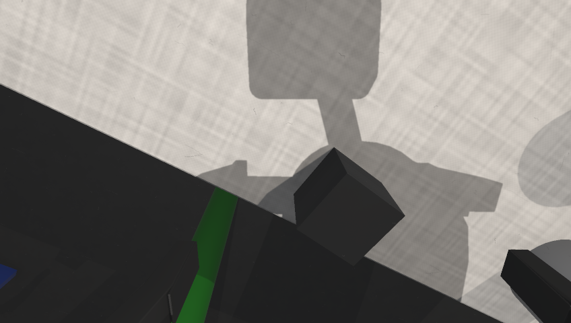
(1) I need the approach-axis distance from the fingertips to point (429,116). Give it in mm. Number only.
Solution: 131
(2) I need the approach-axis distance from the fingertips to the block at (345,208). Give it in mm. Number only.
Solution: 82
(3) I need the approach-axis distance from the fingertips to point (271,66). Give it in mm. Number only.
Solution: 127
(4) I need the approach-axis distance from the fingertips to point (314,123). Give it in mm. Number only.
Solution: 129
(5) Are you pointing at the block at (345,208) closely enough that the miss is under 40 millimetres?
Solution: Yes
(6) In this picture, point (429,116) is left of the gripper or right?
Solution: right
